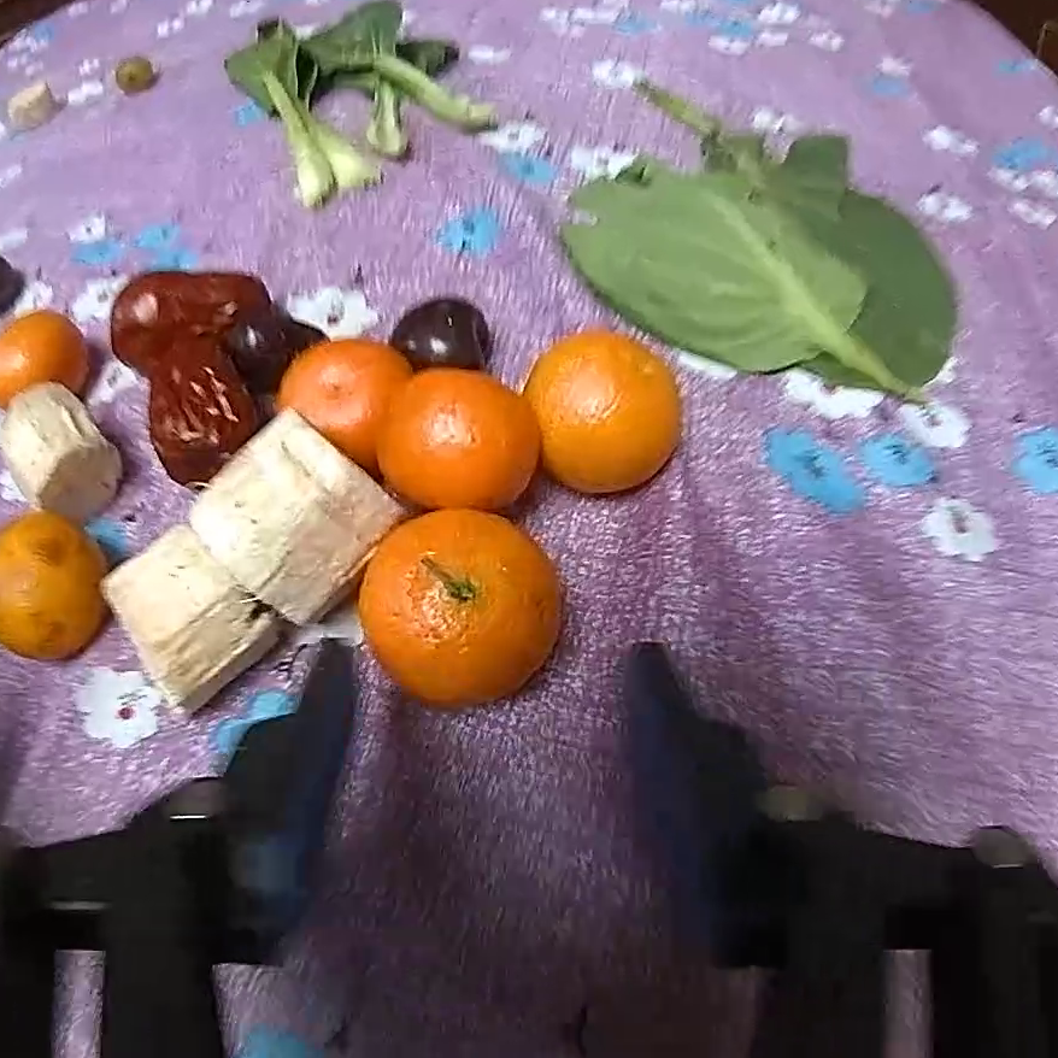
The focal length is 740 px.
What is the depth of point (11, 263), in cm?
25.7
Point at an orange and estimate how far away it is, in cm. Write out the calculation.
Pixel: (460, 605)
Endpoints: (388, 535), (530, 677)
Apparent size = sqrt((530 - 388)**2 + (677 - 535)**2) = 201 px
True size ~ 3.6 cm
Distance = focal length * true size / apparent size = 740 * 3.6 / 201 = 13.3 cm
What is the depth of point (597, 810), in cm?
12.5
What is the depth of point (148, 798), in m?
0.13
